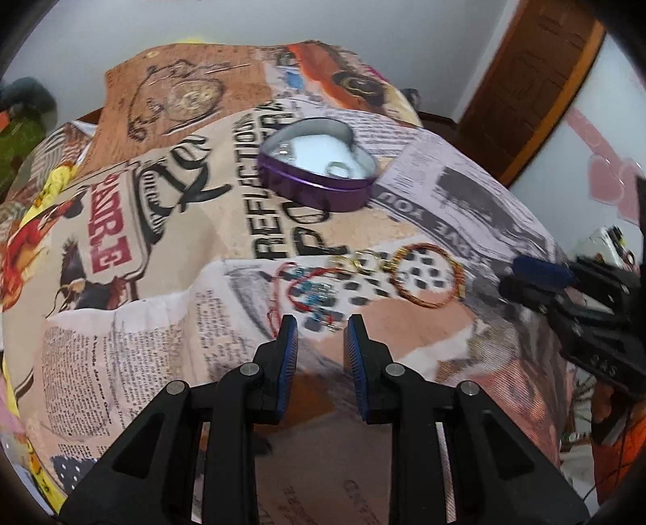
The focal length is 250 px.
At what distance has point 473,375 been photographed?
0.118m

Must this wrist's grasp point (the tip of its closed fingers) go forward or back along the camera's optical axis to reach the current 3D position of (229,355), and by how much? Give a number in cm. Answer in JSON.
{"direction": "back", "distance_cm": 2.0}

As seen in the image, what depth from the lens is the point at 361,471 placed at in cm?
8.5

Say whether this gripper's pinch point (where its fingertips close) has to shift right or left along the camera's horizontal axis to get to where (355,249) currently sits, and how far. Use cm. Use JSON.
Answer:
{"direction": "right", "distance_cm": 2.3}

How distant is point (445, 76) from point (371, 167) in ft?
6.527

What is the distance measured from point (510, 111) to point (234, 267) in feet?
6.857

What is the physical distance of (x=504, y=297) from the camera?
0.450ft

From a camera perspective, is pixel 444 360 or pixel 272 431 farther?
pixel 444 360

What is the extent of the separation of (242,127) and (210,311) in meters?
0.199

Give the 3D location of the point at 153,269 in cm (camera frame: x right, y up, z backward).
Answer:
(-12.6, -0.7, -15.3)

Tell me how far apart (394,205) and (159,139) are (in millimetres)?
412

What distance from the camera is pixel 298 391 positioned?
108 mm

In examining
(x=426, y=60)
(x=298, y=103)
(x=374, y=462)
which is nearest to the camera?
(x=374, y=462)

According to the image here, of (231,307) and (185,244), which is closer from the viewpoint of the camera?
(231,307)

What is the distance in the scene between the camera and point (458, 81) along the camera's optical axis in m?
1.402

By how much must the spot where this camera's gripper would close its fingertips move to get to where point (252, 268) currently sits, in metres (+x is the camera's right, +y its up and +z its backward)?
(-0.043, 0.030, -0.015)

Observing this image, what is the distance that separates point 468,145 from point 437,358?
2207 millimetres

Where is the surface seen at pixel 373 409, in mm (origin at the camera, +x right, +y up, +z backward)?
(14, -44, -62)

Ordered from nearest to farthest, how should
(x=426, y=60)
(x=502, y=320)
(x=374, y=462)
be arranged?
(x=374, y=462) → (x=502, y=320) → (x=426, y=60)

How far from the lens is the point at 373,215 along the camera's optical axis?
0.669 ft

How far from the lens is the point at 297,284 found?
151 mm

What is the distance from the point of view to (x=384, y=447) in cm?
9.1

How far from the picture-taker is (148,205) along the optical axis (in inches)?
7.23

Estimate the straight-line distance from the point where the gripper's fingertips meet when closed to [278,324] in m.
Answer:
0.025

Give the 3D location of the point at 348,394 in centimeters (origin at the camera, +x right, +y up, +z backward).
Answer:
(1.2, -6.6, -10.9)

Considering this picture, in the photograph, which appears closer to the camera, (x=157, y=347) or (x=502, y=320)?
(x=157, y=347)

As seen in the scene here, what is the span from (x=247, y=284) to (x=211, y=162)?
13.4 cm
